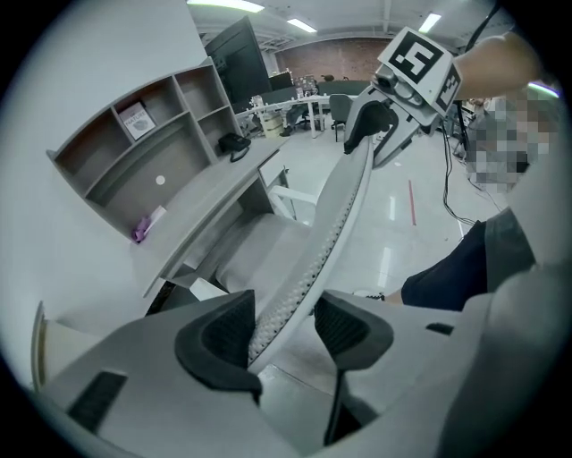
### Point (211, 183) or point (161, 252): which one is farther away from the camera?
That would be point (211, 183).

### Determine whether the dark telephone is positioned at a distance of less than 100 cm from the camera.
yep

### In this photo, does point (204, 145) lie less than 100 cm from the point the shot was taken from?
yep

